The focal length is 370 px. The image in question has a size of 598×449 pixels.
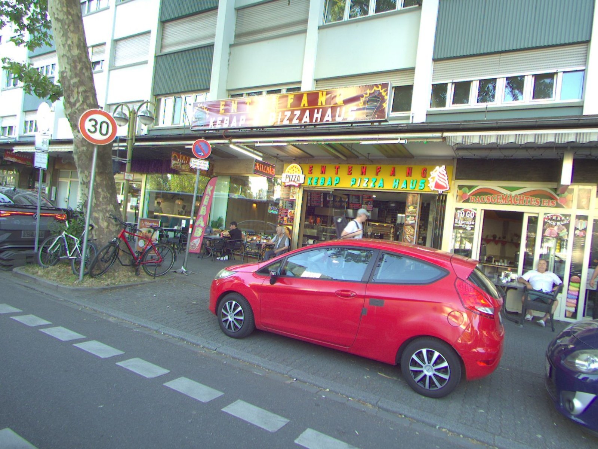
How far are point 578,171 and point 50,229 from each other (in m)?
11.1

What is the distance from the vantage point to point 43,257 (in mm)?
7817

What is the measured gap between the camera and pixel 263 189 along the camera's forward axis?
482 inches

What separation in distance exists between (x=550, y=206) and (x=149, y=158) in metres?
13.6

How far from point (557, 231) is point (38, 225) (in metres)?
11.1

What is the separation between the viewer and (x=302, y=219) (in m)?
11.6

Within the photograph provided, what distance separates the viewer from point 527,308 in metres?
6.86

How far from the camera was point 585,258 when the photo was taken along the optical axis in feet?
24.9

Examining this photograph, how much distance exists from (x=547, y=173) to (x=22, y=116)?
2435 centimetres

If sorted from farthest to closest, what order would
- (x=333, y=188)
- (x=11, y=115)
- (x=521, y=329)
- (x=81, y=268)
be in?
1. (x=11, y=115)
2. (x=333, y=188)
3. (x=81, y=268)
4. (x=521, y=329)

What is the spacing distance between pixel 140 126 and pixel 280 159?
4.93m

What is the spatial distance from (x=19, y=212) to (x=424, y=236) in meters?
13.1

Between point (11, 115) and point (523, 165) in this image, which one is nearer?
point (523, 165)

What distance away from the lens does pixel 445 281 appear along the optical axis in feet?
12.4

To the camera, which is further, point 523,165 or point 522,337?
point 523,165

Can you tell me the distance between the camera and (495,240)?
1257 cm

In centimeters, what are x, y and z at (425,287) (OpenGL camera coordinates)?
(132, -64, -381)

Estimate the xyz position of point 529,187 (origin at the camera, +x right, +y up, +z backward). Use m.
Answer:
(5.20, 0.79, -8.23)

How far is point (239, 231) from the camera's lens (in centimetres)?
1182

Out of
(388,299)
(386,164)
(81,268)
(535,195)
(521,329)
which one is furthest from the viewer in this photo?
(386,164)

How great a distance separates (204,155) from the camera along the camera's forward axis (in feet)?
27.5

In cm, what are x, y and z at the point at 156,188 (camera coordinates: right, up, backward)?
(-586, 142, -1535)
